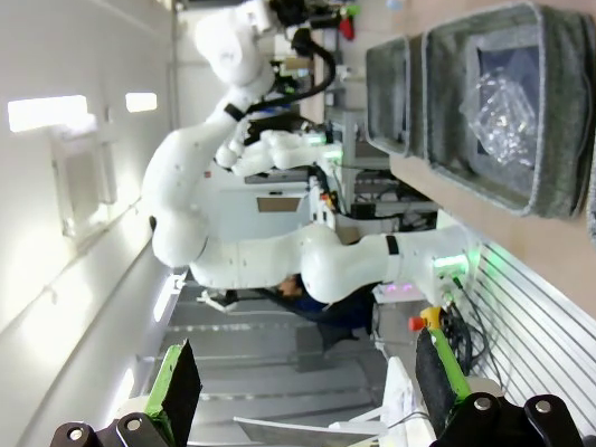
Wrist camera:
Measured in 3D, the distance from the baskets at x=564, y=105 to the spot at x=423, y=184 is 507 mm.
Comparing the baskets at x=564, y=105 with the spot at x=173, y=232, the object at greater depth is the spot at x=173, y=232.
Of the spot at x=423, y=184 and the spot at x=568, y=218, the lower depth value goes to the spot at x=568, y=218.
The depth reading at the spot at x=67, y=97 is 2428 mm.
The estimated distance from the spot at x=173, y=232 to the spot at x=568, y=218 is 669 mm.
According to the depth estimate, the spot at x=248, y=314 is 4372 mm from the camera.
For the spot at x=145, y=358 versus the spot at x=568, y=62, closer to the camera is the spot at x=568, y=62.
